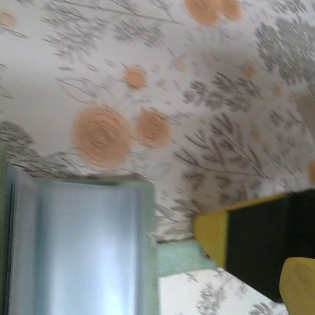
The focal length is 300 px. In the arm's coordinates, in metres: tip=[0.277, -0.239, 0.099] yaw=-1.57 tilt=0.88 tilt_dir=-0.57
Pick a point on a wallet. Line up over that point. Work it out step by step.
Wallet: at (125, 310)
Spot straight below the gripper: (57, 261)
Offset right in the image ≈ 0.042 m
Offset up in the image ≈ -0.029 m
Image right, in the arm's axes = (cos(yaw), sin(yaw)) = (cos(-1.57), sin(-1.57)) = (0.001, -1.000)
Image up, in the arm's axes = (-sin(yaw), cos(yaw)) = (1.000, 0.001)
Move = offset right · image right + offset up · image up = 0.042 · (0.001, -1.000) + (-0.029) · (1.000, 0.001) = (-0.029, -0.042) m
Goal = tip + move = (0.277, -0.239) + (-0.029, -0.042) = (0.248, -0.281) m
Length of the move = √((-0.029)² + (-0.042)²) = 0.051 m
Lined up before moving (within 0.02 m)? 0.051 ≥ 0.02, so no
